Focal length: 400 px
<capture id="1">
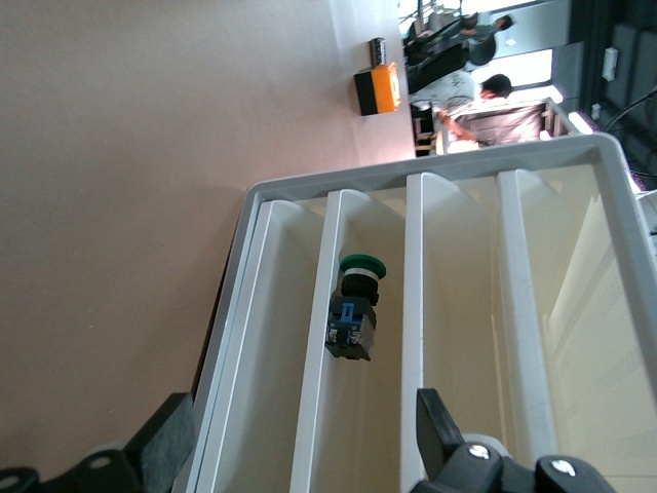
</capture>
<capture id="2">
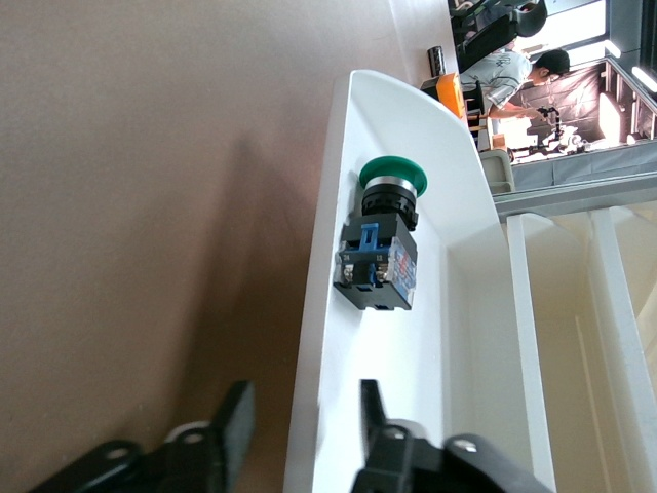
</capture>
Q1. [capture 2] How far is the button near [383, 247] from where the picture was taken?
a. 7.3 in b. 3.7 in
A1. a. 7.3 in

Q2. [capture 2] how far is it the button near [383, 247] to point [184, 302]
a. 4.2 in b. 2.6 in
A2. a. 4.2 in

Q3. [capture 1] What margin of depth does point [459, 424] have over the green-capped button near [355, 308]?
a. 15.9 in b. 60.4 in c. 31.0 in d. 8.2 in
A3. d. 8.2 in

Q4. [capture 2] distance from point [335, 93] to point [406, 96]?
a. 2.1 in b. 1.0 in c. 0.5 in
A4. a. 2.1 in

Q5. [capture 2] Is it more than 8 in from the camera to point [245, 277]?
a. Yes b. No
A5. a. Yes

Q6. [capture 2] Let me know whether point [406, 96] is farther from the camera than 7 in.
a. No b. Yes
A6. b. Yes

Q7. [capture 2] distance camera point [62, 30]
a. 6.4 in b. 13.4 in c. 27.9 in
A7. a. 6.4 in

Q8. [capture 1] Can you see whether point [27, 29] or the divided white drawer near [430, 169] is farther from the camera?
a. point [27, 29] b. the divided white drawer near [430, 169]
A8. b. the divided white drawer near [430, 169]

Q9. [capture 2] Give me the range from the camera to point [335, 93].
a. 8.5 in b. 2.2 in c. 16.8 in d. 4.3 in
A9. a. 8.5 in

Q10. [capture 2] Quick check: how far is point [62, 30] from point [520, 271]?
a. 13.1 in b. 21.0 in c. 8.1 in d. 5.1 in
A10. a. 13.1 in

